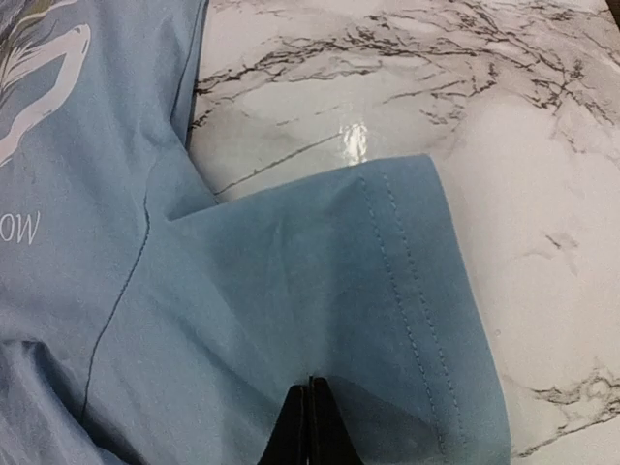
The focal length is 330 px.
<question>How far is the spot at [381, 399] from me, looking through this camera?</question>
<answer>Approx. 3.5 inches.</answer>
<question>Are the camera and the spot at [354, 263] less than 5 inches apart? True or false?</question>
<answer>True.</answer>
<question>Estimate the distance between the camera and the spot at [33, 97].</question>
<answer>Approx. 6.0 inches.</answer>
<question>Along the viewing direction, how far away is the spot at [60, 200]?</question>
<answer>Approx. 4.9 inches.</answer>
<question>Which is farther away in this picture, the spot at [87, 121] or the spot at [455, 54]?</question>
<answer>The spot at [87, 121].</answer>
